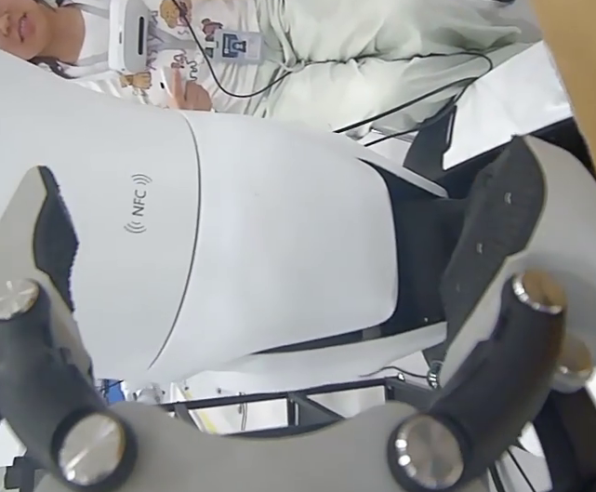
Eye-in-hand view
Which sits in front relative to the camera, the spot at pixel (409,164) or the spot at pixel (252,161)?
The spot at pixel (252,161)
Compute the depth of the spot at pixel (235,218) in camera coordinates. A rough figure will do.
31 cm
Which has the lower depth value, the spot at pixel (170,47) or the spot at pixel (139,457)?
The spot at pixel (139,457)
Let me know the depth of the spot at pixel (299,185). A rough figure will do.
34 cm
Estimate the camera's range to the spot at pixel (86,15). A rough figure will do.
89 cm
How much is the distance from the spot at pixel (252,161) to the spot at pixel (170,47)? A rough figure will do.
74 cm
